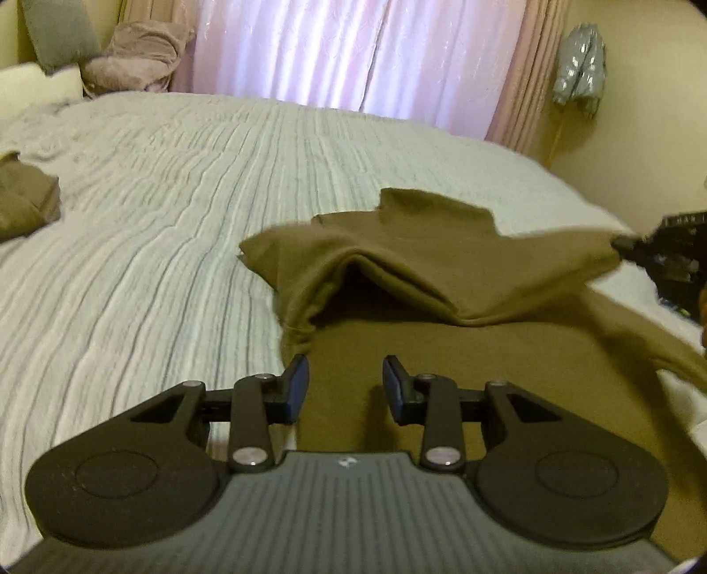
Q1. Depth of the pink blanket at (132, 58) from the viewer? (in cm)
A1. 101.4

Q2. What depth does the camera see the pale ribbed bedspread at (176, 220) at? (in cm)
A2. 30.1

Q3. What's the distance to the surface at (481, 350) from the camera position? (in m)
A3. 0.208

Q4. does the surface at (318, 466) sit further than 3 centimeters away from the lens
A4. Yes

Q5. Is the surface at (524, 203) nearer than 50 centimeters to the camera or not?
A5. No

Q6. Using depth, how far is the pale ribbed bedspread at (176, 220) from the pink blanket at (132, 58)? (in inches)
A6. 58.2

